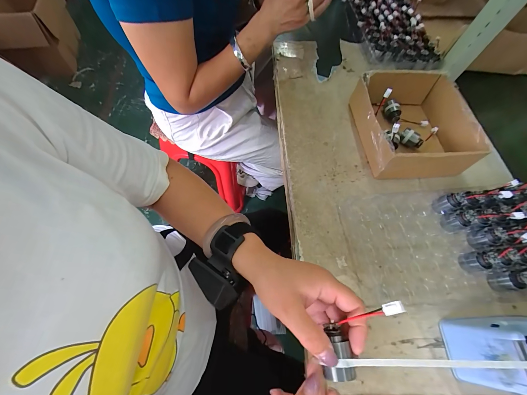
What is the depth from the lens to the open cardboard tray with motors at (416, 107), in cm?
44.4
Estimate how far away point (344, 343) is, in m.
0.181
